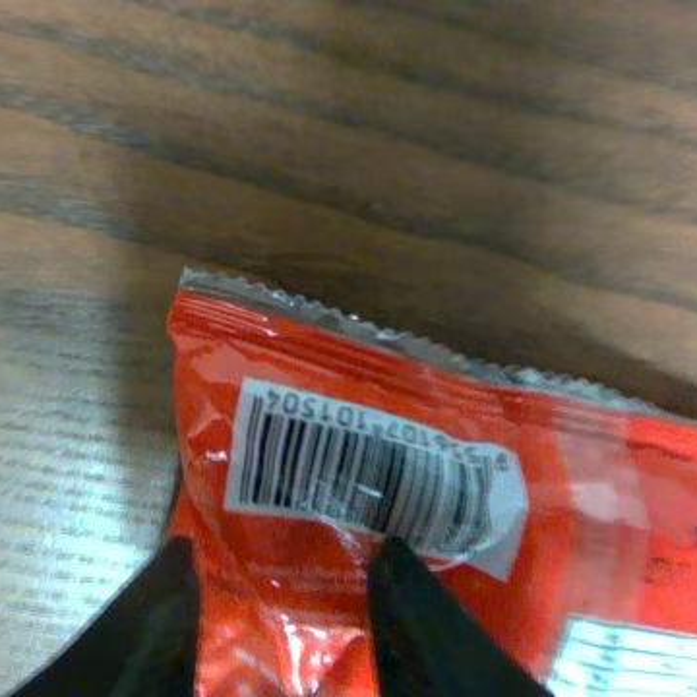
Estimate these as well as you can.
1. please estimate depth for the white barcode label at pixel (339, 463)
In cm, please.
9.5 cm
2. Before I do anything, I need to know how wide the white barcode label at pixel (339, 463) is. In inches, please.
0.7 in
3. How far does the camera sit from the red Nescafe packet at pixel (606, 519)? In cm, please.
10.2 cm
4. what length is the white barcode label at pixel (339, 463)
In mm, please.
49 mm
